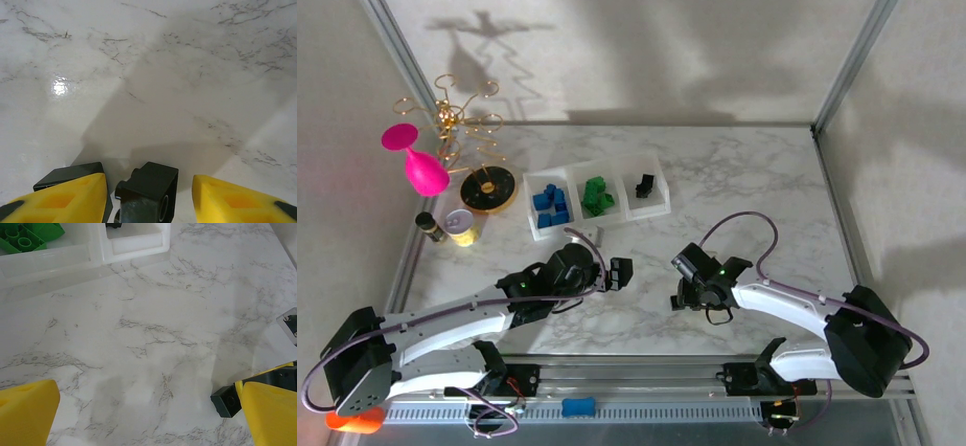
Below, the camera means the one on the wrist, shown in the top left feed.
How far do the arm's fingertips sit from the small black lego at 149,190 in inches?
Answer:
about 0.6 inches
